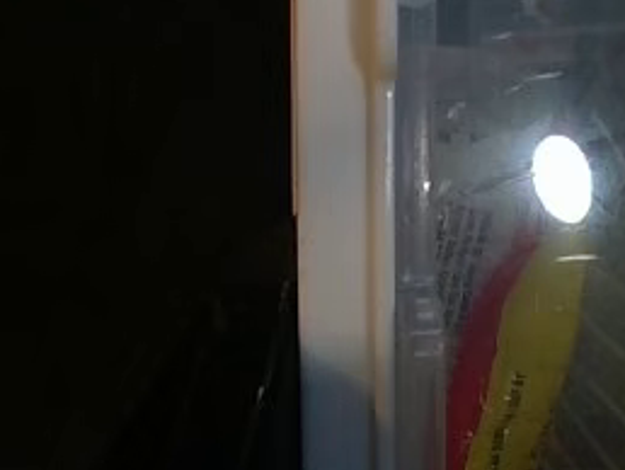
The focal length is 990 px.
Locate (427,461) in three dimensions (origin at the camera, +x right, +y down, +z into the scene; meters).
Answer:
(0.009, 0.018, 0.080)

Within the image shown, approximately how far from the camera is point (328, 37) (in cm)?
7.7

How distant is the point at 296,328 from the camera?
0.08m

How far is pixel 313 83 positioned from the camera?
0.08 meters

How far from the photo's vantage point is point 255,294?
85 mm

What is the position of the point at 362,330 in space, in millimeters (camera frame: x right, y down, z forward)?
(4, 7, 77)

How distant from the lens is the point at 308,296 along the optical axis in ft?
0.26

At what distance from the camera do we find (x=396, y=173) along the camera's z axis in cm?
7.6

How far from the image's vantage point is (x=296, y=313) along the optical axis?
0.274 ft

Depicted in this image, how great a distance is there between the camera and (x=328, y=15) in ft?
0.25

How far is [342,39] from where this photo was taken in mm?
77
